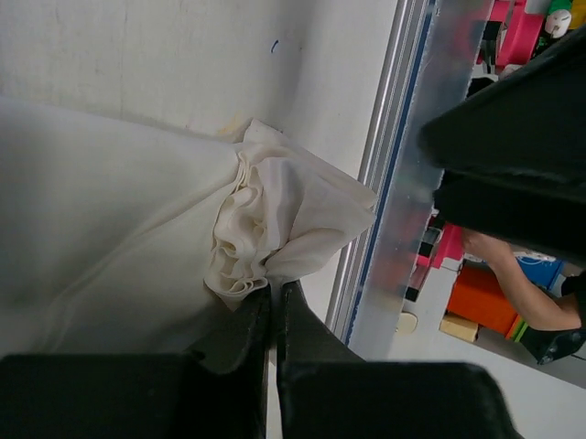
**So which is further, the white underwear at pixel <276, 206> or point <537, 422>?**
Point <537, 422>

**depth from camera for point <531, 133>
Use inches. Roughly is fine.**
3 in

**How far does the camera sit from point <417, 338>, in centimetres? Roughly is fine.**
167 cm

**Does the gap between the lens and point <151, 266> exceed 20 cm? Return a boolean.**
False

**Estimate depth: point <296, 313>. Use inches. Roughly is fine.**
4 in

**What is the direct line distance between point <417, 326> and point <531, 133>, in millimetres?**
1721 mm

